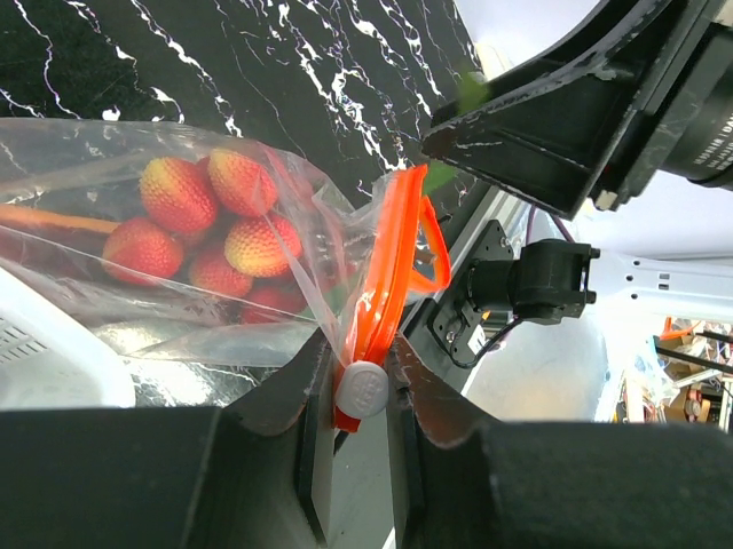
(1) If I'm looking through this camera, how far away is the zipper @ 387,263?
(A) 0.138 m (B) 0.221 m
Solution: A
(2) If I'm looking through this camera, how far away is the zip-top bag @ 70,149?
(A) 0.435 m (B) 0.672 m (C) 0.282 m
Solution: C
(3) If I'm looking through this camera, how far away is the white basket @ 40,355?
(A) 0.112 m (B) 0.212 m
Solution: B
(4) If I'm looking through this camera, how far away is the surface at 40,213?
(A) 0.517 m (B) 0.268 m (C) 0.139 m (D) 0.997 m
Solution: B
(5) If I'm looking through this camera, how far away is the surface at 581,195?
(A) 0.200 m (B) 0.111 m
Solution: A
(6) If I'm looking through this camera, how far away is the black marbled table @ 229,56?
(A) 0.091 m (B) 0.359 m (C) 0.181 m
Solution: B
